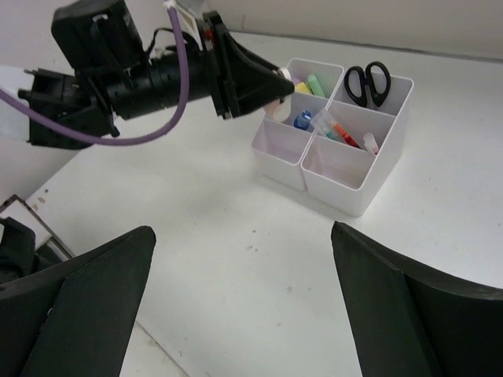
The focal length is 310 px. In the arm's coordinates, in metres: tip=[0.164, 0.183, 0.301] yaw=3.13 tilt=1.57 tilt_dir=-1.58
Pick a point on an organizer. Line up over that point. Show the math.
Organizer: pixel (341, 174)
Where the gripper would land: (318, 356)
Gap right in the image ≈ 0.070 m
Gap up in the image ≈ 0.238 m
Image right, in the arm's axes = (cos(yaw), sin(yaw)) = (cos(3.13), sin(3.13)) = (-1.000, 0.012)
Image up, in the arm's axes = (-sin(yaw), cos(yaw)) = (-0.012, -1.000)
Move = gap right × image right + gap up × image up = 0.070 × (-1.000, 0.012) + 0.238 × (-0.012, -1.000) = (-0.073, -0.237) m
New position = tip + move = (0.164, 0.183) + (-0.073, -0.237) = (0.091, -0.054) m
Distance to move = √((-0.073)² + (-0.237)²) = 0.248 m
Lined up before moving (within 0.02 m)? 0.248 ≥ 0.02, so no
